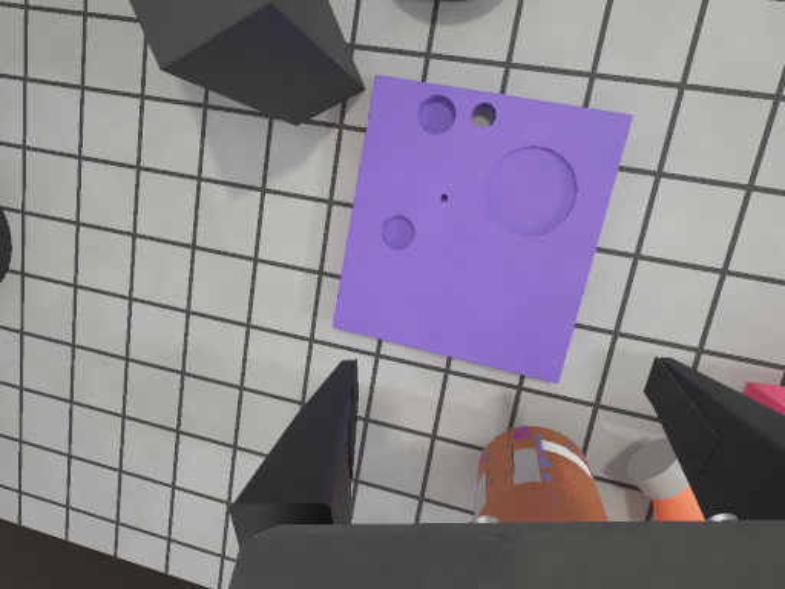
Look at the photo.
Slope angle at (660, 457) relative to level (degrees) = 90 deg
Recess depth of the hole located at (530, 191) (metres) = 0.003 metres
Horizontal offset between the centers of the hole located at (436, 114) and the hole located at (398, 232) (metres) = 0.066 metres
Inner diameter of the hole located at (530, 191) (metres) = 0.047 metres
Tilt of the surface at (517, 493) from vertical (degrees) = 0 deg
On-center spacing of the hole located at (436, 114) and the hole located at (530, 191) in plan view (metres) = 0.065 metres
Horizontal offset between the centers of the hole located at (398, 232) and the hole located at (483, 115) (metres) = 0.077 metres
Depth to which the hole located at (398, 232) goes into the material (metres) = 0.006 metres
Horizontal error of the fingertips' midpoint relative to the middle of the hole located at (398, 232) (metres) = 0.065 metres
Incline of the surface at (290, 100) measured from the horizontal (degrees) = 90 deg
